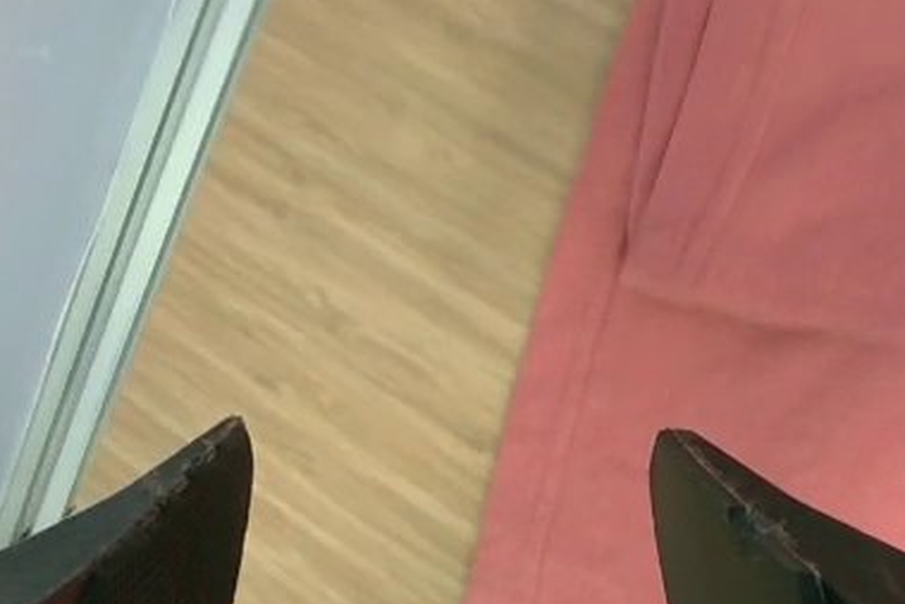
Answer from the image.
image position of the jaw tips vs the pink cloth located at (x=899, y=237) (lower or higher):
lower
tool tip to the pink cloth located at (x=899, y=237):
13.5 cm
